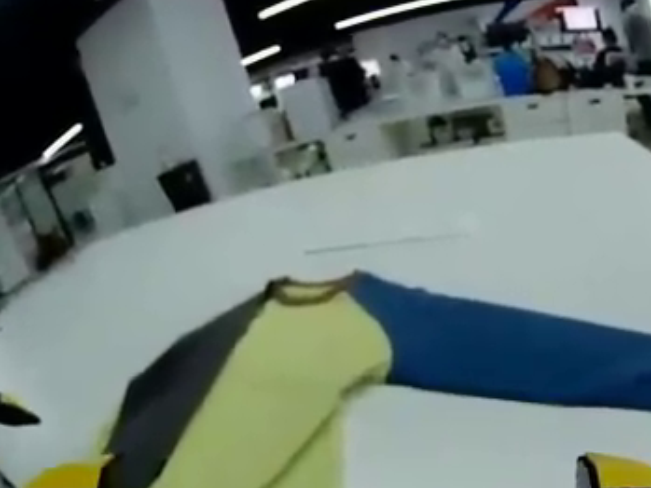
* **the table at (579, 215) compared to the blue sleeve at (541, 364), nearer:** The blue sleeve.
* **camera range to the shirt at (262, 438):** 0.31 m.
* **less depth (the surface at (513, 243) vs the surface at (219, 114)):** The surface at (513, 243).
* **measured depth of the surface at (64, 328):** 0.80 m.
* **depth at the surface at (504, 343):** 0.33 m.
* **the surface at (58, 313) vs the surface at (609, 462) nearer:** The surface at (609, 462).
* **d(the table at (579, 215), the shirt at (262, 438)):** 0.54 m.
